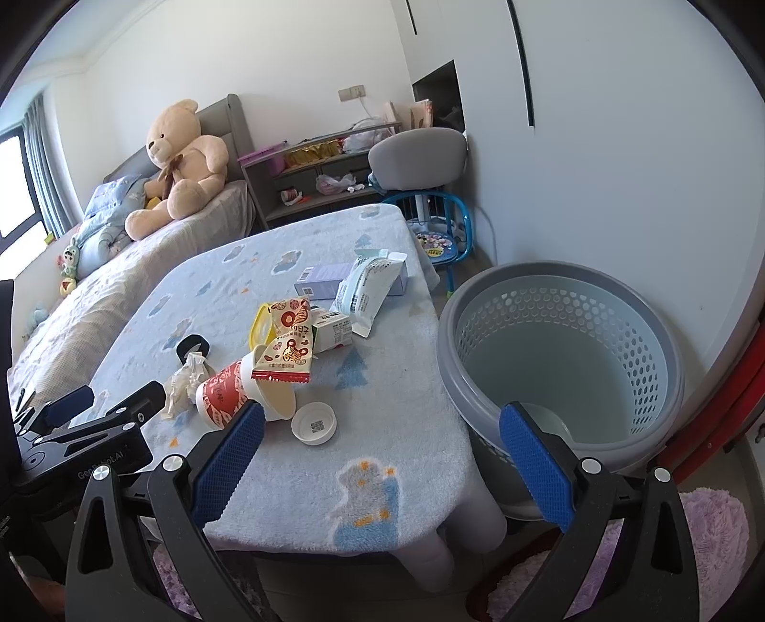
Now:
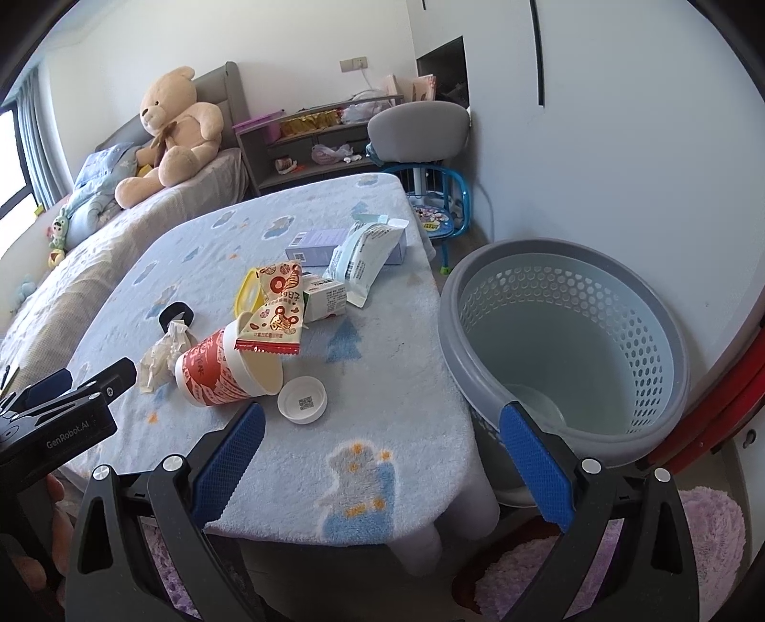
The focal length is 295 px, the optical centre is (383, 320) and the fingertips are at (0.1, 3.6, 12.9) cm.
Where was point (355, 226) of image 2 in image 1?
[358, 261]
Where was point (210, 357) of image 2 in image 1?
[228, 386]
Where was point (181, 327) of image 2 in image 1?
[199, 358]
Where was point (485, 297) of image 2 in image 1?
[483, 322]
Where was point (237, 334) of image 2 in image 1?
[253, 365]
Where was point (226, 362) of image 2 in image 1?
[244, 390]
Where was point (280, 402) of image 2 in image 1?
[294, 426]
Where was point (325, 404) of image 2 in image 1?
[334, 426]
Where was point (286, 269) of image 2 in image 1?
[295, 304]
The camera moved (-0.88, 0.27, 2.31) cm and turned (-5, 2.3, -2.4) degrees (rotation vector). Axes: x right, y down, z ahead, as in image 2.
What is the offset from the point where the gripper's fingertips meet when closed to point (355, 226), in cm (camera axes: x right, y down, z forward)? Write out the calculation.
Match in image 1: (358, 261)
Lens distortion: small
Without the rotation = (358, 261) rotated by (5, -2.3, 2.4) degrees = (348, 232)
Parallax in x = 348 - 355 = -7 px, too small to triangulate
Depth by eye: about 33.2 cm
Right of the camera: about -3.2 cm
Down from the camera: about -11.0 cm
From the fingertips = (right, down, depth) - fingertips = (-3.2, -11.0, 33.2) - (0.1, 3.6, 12.9) = (-3.3, -14.6, 20.3) cm
Between the fingers? no
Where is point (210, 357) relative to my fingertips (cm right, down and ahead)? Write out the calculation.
Match in image 1: (228, 386)
Lens distortion: too large to triangulate
Depth by eye: about 19.9 cm
Right of the camera: about -13.5 cm
Down from the camera: about 2.8 cm
From the fingertips = (right, down, depth) - fingertips = (-13.5, 2.8, 19.9) - (0.1, 3.6, 12.9) = (-13.6, -0.8, 7.0) cm
Between the fingers? no
